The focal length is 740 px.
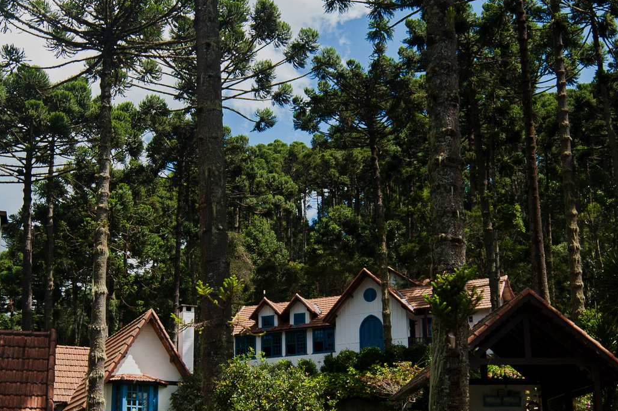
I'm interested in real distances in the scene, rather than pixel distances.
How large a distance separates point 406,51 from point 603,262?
1505cm

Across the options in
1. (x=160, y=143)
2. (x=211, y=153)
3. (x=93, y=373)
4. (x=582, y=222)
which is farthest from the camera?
(x=582, y=222)

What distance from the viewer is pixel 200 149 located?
17512 millimetres

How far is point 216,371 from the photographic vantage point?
16107mm

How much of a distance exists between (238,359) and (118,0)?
1643cm

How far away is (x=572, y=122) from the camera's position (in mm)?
41920

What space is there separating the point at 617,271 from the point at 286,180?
99.6 ft

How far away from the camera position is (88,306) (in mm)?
53699

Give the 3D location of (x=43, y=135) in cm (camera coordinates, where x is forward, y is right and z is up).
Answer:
(3495, -1244, 317)

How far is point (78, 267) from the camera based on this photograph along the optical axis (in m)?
51.6

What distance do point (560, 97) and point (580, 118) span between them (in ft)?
50.0

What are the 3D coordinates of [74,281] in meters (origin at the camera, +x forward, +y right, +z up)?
(53.02, -17.03, -5.59)

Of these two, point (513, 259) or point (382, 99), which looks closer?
point (382, 99)

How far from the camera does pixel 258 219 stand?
54.3m

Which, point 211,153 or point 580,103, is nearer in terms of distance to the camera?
point 211,153

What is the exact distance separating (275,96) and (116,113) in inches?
567

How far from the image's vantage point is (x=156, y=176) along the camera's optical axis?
49.8 metres

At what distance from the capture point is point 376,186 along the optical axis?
1490 inches

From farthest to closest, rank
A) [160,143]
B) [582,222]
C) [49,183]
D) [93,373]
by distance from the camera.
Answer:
[582,222] > [160,143] > [49,183] > [93,373]

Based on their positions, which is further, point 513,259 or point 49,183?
point 513,259

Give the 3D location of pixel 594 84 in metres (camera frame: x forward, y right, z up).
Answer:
(37.60, 13.98, 5.80)

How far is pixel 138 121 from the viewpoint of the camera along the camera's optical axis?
42857 mm

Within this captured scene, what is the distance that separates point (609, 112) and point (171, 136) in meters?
24.0
